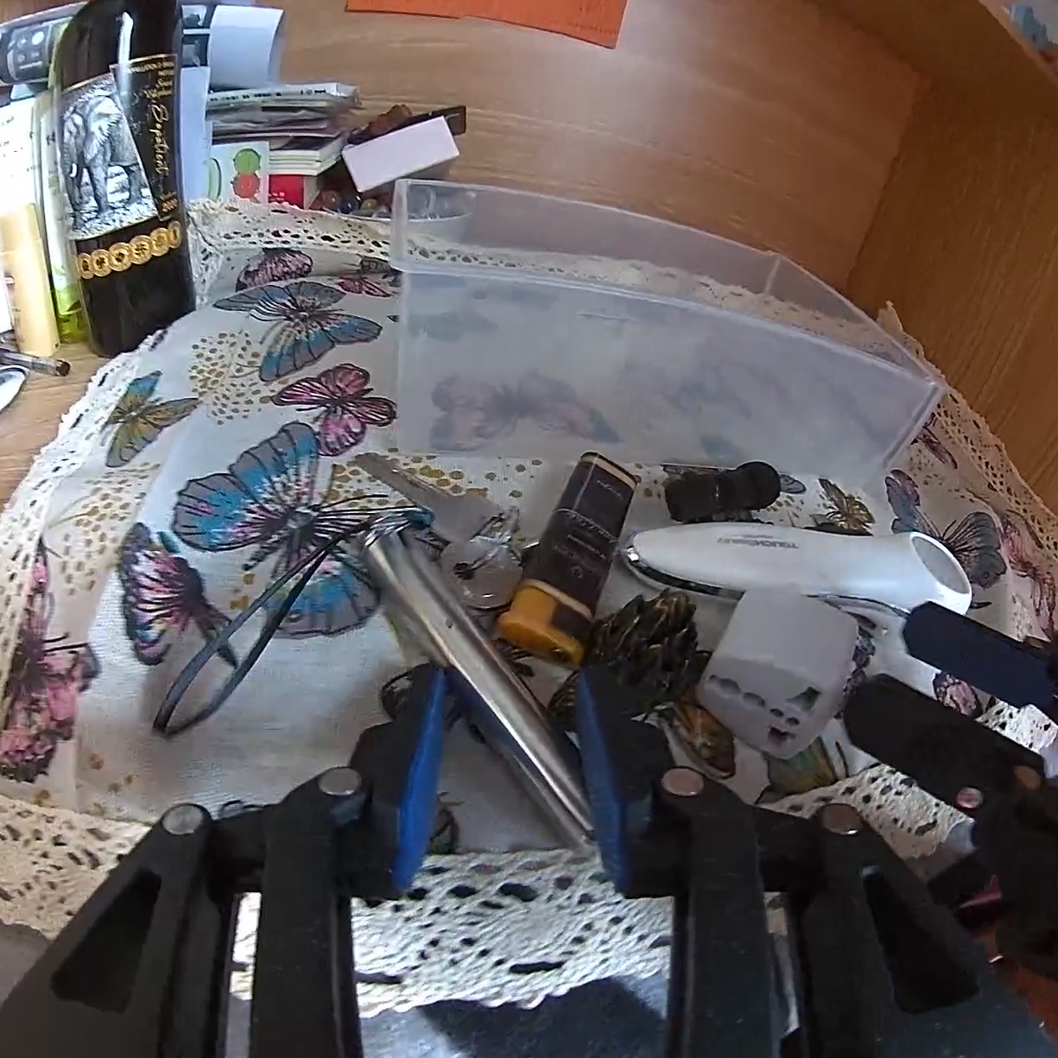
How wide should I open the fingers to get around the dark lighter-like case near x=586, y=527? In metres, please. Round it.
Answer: 0.02 m
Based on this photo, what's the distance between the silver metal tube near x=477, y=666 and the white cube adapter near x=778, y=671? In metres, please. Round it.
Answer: 0.07 m
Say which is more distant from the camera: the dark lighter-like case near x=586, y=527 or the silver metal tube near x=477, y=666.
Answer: The dark lighter-like case
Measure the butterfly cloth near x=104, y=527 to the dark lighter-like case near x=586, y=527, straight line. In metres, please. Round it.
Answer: 0.15 m
